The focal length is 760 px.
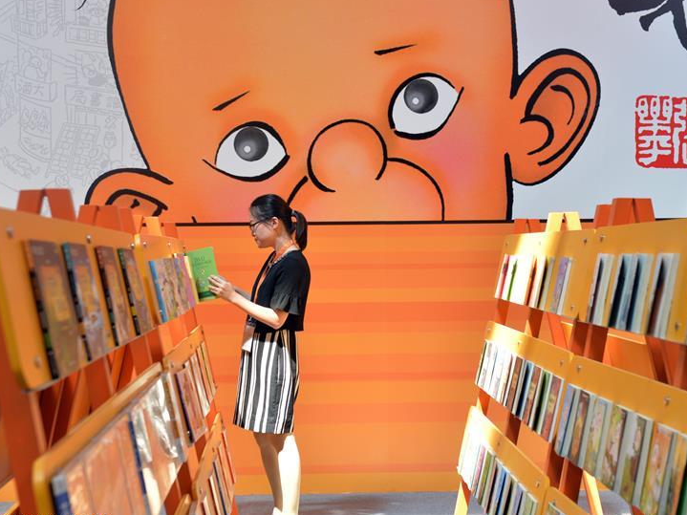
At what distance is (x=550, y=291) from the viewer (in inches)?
101

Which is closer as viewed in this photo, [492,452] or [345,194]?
[492,452]

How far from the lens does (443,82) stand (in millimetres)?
4108

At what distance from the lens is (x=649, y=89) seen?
13.5ft

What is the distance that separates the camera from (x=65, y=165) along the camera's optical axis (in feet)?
13.2

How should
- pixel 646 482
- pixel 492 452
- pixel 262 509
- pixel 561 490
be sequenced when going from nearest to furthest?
pixel 646 482 → pixel 561 490 → pixel 492 452 → pixel 262 509

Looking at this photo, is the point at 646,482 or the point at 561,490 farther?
the point at 561,490

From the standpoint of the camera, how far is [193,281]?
3129 mm

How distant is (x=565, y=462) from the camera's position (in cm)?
230

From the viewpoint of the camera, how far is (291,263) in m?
3.31

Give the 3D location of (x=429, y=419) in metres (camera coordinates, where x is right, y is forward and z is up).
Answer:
(0.47, 4.17, -0.89)

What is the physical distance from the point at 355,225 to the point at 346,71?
2.71 feet

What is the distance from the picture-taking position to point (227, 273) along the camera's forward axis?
4.12 meters

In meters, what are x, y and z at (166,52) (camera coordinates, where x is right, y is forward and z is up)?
(-0.94, 4.06, 1.09)

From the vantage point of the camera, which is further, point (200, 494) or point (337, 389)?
point (337, 389)

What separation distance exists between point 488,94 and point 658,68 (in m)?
0.93

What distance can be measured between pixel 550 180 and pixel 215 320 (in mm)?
1968

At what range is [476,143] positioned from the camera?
412 centimetres

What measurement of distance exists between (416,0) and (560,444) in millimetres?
2702

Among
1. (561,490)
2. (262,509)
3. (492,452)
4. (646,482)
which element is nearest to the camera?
(646,482)

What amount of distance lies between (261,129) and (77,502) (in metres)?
3.01

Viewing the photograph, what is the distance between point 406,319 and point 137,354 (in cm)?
218

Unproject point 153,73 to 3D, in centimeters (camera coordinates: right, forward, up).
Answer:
(-101, 406, 98)
